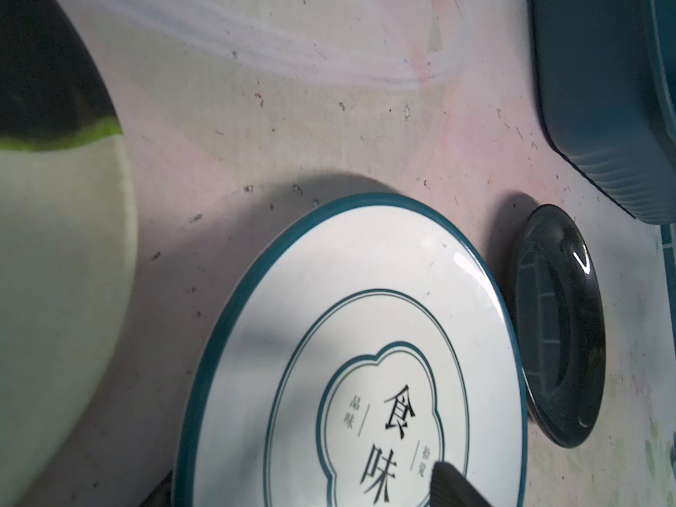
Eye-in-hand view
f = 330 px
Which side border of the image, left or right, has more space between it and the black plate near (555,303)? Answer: left
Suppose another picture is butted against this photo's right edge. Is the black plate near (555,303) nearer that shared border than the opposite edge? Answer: yes
